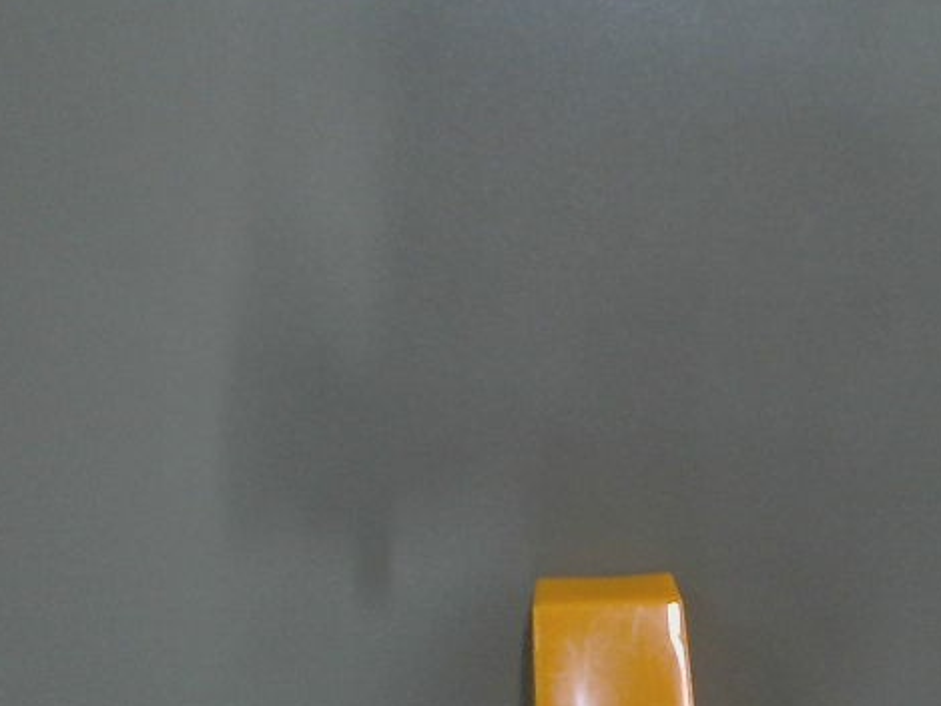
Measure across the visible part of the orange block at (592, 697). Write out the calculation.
Real size ≈ 3.1 cm
Endpoints: (534, 700), (690, 692)
Size in the image = √((690 - 534)² + (700 - 692)²) = 156 px
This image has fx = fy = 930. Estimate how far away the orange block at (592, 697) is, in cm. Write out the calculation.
Distance from the camera = focal length × real size / size in the image = 930 × 3.1 / 156 = 18.5 cm
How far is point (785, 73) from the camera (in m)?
0.215
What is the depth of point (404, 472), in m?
0.219
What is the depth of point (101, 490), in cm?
22.1
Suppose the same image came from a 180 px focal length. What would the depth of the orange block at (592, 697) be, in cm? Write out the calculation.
Distance from the camera = focal length × real size / size in the image = 180 × 3.1 / 156 = 3.6 cm
